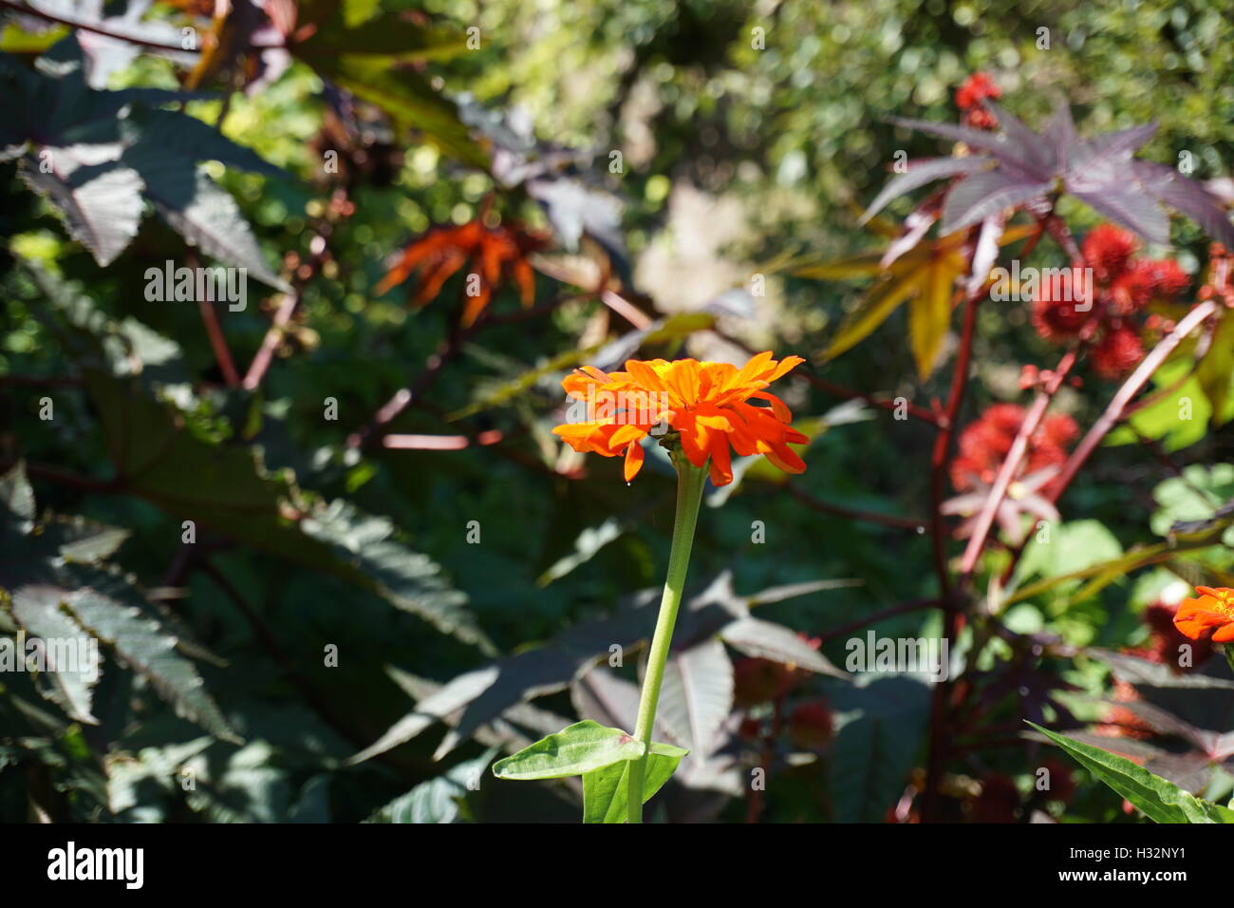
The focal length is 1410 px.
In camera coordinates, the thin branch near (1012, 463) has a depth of 24 inches.
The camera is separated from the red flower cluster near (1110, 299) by 24 inches.
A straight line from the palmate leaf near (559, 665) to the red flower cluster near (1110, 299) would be 11 inches long.
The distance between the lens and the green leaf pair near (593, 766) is 14 inches.
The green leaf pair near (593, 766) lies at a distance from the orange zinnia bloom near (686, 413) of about 4 inches.
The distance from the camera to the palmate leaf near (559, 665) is 22 inches.
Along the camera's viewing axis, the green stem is 15 inches out.
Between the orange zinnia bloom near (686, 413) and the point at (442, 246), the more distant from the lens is the point at (442, 246).
